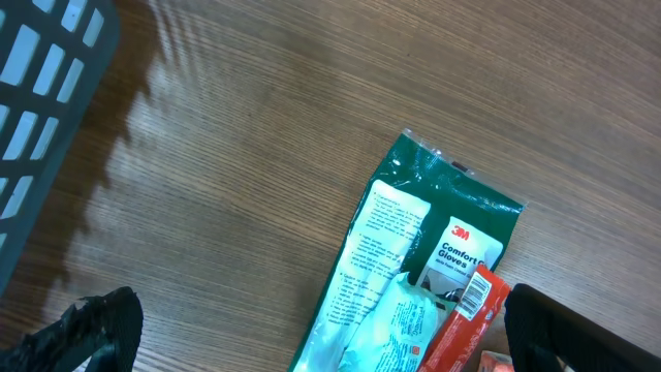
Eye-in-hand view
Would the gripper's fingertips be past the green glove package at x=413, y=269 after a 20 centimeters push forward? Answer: Yes
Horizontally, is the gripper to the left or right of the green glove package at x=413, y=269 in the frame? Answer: Left
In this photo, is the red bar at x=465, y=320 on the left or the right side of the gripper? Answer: Right
